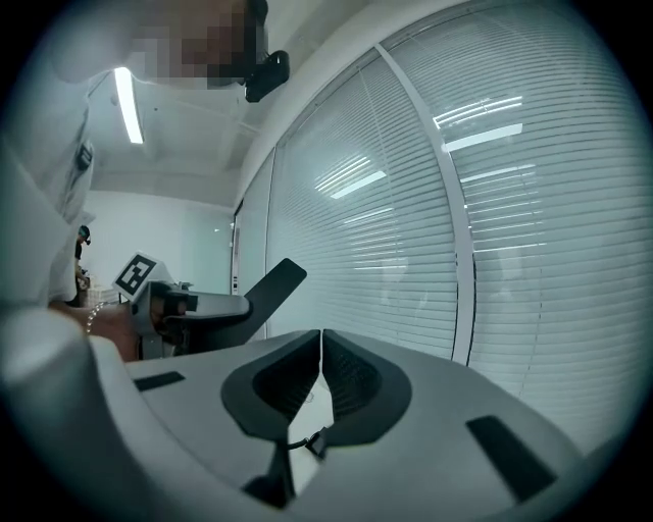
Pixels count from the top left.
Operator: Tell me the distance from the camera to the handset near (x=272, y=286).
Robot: 8.4 inches
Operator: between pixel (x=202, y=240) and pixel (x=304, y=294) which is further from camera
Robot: Pixel (x=202, y=240)
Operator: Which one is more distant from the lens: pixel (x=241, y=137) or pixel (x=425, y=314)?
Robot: Pixel (x=241, y=137)
